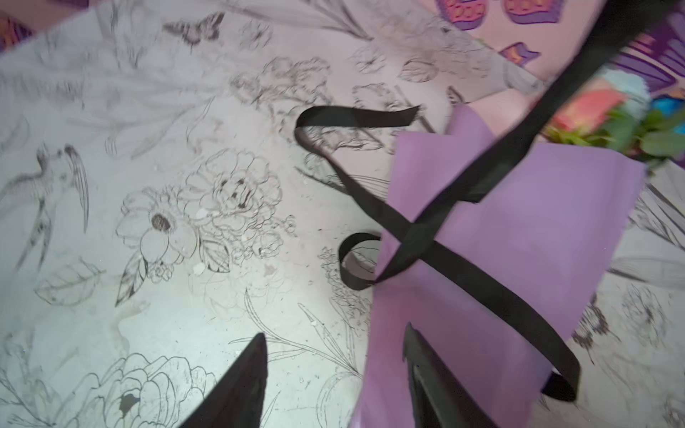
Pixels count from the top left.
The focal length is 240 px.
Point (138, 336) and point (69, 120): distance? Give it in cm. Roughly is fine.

26 cm

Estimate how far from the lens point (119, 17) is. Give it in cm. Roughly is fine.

35 cm

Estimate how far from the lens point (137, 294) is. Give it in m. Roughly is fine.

0.24 m

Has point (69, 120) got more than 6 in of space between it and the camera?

yes

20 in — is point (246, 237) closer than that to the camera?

yes

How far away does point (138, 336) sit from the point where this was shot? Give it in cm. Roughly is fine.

23 cm

